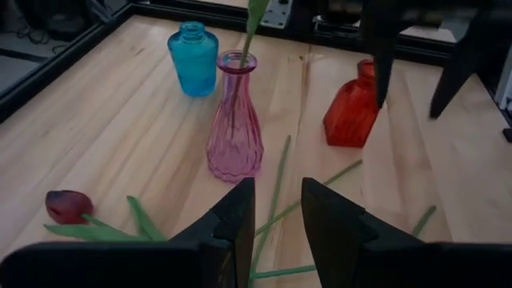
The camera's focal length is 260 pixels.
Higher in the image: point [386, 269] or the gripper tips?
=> the gripper tips
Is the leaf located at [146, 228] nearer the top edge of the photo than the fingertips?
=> no
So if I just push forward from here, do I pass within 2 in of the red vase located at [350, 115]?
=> no
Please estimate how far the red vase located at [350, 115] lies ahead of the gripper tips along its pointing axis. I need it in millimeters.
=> 223 mm
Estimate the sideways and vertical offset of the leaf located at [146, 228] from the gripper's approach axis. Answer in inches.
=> 4.8 in left and 4.4 in down
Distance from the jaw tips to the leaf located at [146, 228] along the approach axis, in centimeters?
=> 11.9 cm
